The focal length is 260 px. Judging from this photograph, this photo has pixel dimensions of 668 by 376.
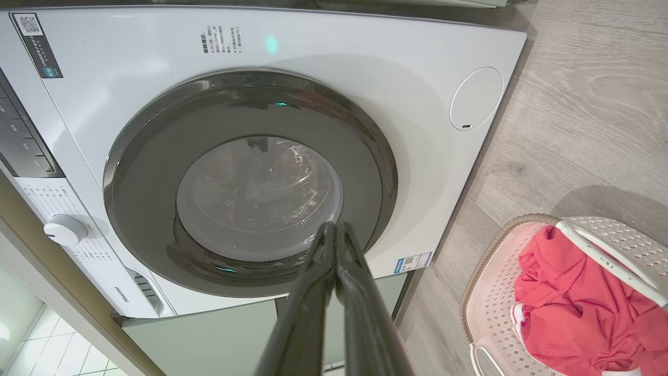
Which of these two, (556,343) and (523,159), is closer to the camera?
(556,343)

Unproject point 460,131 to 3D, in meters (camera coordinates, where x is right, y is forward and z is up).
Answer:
(0.256, 0.514, 0.155)

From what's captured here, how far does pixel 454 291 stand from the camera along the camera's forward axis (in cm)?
74.9

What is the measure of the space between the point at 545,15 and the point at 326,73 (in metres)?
0.411

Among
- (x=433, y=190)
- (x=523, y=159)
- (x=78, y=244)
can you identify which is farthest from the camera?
(x=433, y=190)

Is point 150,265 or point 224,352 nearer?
point 150,265

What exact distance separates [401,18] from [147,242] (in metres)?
0.539

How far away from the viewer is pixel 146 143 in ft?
1.104

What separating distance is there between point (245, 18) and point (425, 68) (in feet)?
0.916

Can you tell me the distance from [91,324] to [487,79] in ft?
3.170

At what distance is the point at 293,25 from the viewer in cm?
33.1

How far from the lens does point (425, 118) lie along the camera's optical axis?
0.469 m

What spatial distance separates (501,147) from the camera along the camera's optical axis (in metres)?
0.545

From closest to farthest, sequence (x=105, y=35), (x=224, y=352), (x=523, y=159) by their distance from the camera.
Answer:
(x=105, y=35) → (x=523, y=159) → (x=224, y=352)

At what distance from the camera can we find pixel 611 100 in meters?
0.349

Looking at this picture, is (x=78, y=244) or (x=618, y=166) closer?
(x=618, y=166)

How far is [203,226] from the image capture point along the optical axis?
496 millimetres

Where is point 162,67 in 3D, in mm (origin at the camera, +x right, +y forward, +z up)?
(-216, 318, 178)

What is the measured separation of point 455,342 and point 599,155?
62.4 cm

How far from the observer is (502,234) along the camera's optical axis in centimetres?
38.3

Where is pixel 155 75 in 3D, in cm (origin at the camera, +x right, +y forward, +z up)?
(-22.6, 32.1, 17.0)

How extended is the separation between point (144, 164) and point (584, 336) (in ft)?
2.194

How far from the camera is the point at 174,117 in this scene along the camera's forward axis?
324 millimetres
